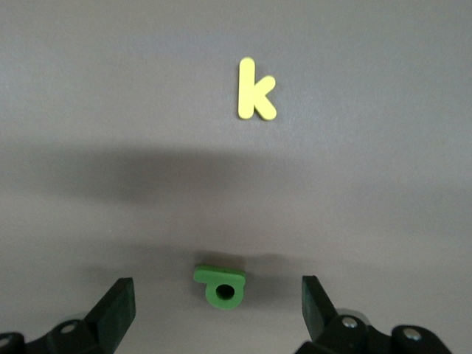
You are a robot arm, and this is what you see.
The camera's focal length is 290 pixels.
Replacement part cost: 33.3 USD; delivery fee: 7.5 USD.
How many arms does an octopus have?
An octopus has eight arms.

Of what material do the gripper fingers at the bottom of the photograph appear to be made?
Black plastic, apparently

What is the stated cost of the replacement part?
33.3 USD

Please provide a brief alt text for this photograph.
Two colourful letters on a grey surface

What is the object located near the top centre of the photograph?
A yellow letter k

